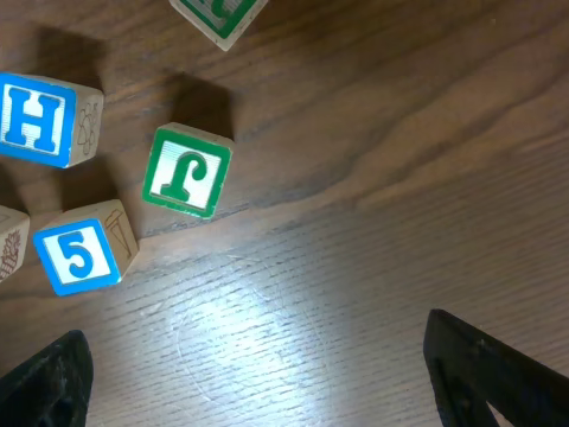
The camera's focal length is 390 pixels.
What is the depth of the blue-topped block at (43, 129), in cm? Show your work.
Real span ≈ 3.1 cm
Endpoints: (37, 161), (53, 80)
Span in the image = sqrt((53 - 37)^2 + (161 - 80)^2) = 83 px
Depth = focal length * real span / span in the image = 390 * 3.1 / 83 = 14.6 cm
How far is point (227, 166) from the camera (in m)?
0.150
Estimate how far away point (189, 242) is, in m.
0.191
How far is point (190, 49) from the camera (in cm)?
16.5
